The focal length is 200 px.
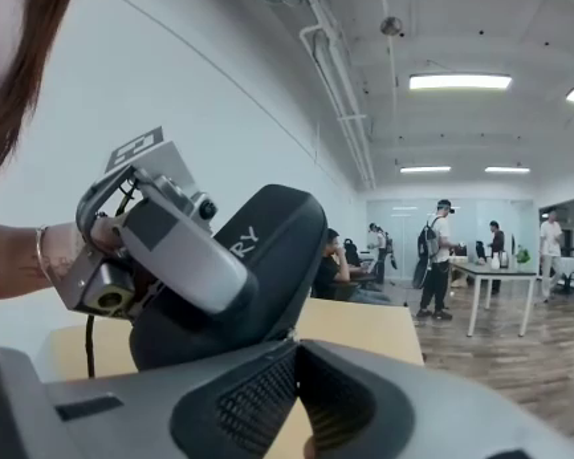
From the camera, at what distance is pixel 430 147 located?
13.284 feet

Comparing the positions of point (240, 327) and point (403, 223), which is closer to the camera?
point (240, 327)

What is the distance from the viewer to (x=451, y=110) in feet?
9.511

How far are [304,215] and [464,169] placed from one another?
6134 millimetres

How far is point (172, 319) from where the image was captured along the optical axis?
0.266 feet

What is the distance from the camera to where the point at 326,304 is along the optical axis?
921 millimetres

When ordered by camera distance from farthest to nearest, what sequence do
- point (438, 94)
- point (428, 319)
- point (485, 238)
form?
point (485, 238) > point (438, 94) > point (428, 319)

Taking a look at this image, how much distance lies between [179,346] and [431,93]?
4364mm

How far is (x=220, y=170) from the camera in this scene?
1181mm

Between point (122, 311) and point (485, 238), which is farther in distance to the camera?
point (485, 238)

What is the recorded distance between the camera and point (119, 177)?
0.368 feet

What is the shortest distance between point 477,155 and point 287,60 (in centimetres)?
523.4

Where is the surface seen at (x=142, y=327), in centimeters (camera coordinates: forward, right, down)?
(8.5, -7.5, 4.9)

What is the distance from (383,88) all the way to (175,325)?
4068 mm

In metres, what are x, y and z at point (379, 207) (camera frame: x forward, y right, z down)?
(5.033, 2.475, -0.605)

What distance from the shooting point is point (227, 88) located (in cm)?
119.1

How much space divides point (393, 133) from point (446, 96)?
1.613m

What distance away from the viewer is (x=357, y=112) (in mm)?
2317

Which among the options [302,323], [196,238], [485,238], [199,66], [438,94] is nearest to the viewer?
[196,238]

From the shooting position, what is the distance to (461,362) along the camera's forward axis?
1157 mm

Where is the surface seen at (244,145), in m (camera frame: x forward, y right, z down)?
(1.373, -0.306, -0.602)

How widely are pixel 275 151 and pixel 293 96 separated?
2.956 ft

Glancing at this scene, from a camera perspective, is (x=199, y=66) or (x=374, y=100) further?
(x=374, y=100)
